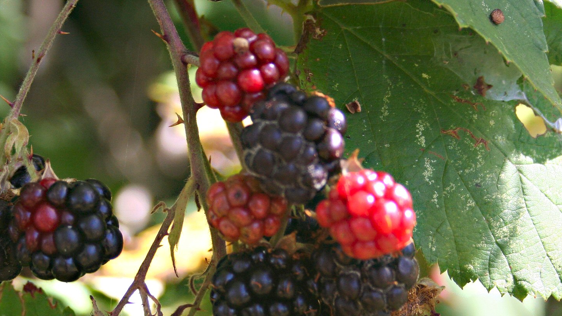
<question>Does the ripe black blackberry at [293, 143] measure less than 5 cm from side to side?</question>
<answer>Yep</answer>
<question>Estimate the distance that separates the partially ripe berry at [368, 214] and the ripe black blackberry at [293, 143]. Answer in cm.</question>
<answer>1.8 cm</answer>
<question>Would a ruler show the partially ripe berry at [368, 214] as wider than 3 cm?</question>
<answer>Nope</answer>
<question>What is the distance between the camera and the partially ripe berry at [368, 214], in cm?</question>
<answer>18.9 cm</answer>
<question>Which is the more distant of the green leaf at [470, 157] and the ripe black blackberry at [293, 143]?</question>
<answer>The green leaf</answer>
